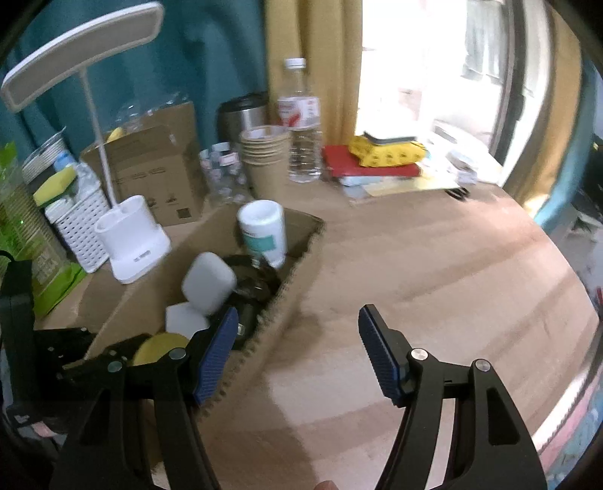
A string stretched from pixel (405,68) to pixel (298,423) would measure 241.6cm.
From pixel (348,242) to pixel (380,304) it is 9.9cm.
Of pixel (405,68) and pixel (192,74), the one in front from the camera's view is pixel (192,74).
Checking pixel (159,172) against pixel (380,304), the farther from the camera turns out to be pixel (159,172).
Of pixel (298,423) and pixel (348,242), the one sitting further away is pixel (348,242).
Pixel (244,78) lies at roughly 31.3cm from the camera.
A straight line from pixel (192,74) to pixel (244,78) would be 9.6cm long.
